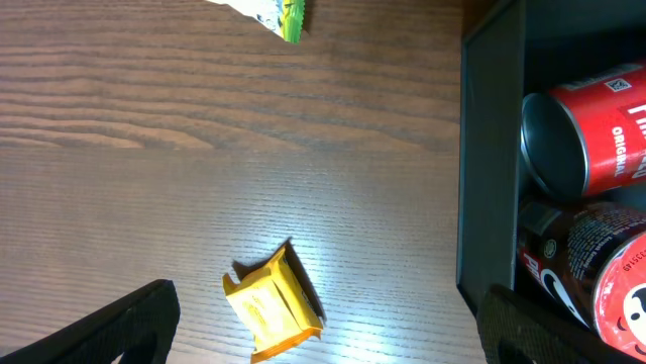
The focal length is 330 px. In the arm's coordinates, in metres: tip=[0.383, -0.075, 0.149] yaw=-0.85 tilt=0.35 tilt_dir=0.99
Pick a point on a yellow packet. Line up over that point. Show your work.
Yellow packet: pixel (267, 299)
Going straight down, the gripper lands at: (343, 201)
Gap right in the picture ~ -0.054 m
Gap up in the picture ~ -0.071 m
Picture right, in the arm's axes = (cos(yaw), sin(yaw)) = (cos(-0.85), sin(-0.85)) = (0.660, -0.751)
Picture up, in the arm's axes = (-sin(yaw), cos(yaw)) = (0.751, 0.660)
Move = gap right * picture right + gap up * picture up = -0.054 * (0.660, -0.751) + (-0.071) * (0.751, 0.660) = (-0.089, -0.006) m
New position = tip + move = (0.383, -0.075) + (-0.089, -0.006) = (0.294, -0.081) m
Length of the move = sqrt((-0.089)**2 + (-0.006)**2) = 0.089 m
Lined up to begin with (within 0.02 m)? 0.089 >= 0.02, so no
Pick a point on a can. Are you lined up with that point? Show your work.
Can: pixel (583, 119)
Going straight down, the gripper lands at: (343, 201)
Gap right in the picture ~ 0.123 m
Gap up in the picture ~ 0.058 m
Picture right, in the arm's axes = (cos(yaw), sin(yaw)) = (cos(-0.85), sin(-0.85)) = (0.660, -0.751)
Picture up, in the arm's axes = (-sin(yaw), cos(yaw)) = (0.751, 0.660)
Move = gap right * picture right + gap up * picture up = 0.123 * (0.660, -0.751) + 0.058 * (0.751, 0.660) = (0.125, -0.054) m
New position = tip + move = (0.383, -0.075) + (0.125, -0.054) = (0.508, -0.129) m
Length of the move = sqrt(0.125**2 + (-0.054)**2) = 0.136 m
Lined up (within 0.02 m)? 0.136 >= 0.02, so no
